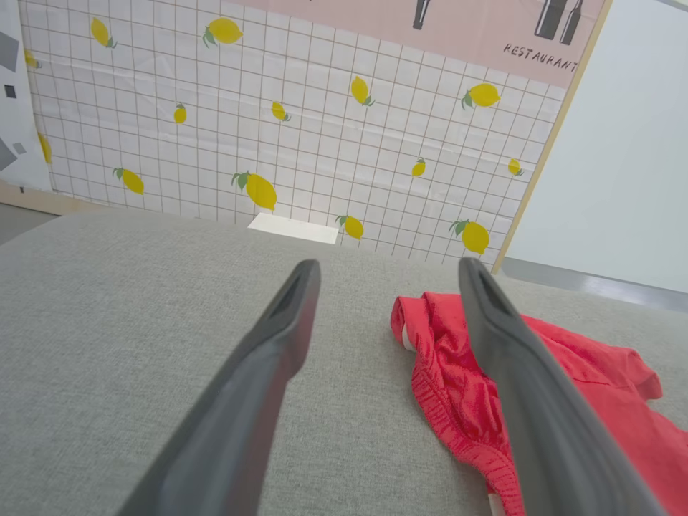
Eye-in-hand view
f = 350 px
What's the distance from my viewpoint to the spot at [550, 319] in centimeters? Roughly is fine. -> 37
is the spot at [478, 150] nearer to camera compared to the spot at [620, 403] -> No
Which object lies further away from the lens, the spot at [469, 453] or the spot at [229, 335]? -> spot at [229, 335]
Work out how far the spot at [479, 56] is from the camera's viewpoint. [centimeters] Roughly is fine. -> 72
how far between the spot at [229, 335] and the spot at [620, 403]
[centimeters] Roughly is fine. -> 29
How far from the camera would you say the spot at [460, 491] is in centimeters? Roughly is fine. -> 20
